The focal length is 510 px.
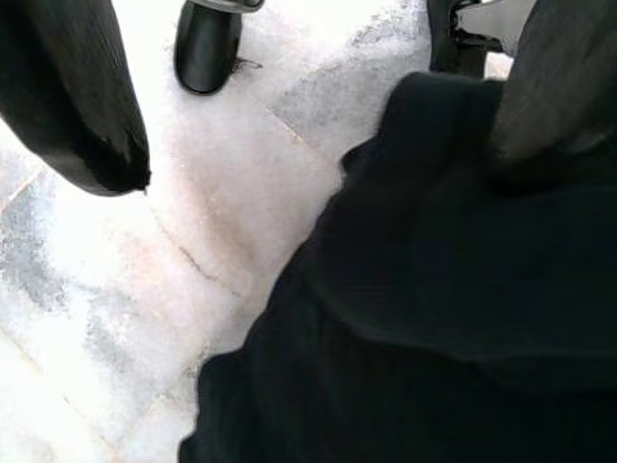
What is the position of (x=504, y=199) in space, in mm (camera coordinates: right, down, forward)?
(35, -6, 92)

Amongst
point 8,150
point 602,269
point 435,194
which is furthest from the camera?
point 8,150

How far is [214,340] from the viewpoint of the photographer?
61.9cm

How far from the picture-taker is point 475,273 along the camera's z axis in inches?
3.49

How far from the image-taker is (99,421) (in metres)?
0.609

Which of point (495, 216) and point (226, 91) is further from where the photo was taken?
point (226, 91)

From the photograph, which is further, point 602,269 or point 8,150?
point 8,150

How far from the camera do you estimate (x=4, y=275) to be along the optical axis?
57.1 centimetres

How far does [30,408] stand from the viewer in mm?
592

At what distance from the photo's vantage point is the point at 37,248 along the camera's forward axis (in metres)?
0.574

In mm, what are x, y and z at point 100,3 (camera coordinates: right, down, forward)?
(-31, -34, 75)

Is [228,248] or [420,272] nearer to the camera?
[420,272]

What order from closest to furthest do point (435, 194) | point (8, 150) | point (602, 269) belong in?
point (602, 269) < point (435, 194) < point (8, 150)

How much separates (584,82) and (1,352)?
66.0cm

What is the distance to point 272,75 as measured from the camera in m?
0.601

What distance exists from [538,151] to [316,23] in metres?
0.571

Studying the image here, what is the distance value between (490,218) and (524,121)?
18 millimetres

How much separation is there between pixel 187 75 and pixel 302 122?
0.466 ft

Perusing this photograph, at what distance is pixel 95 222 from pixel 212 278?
14.9 centimetres

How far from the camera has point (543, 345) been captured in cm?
8.4

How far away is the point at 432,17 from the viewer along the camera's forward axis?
23.58 inches

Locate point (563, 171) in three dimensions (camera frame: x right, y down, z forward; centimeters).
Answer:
(4.2, -1.0, 8.4)

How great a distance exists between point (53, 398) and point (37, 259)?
166mm
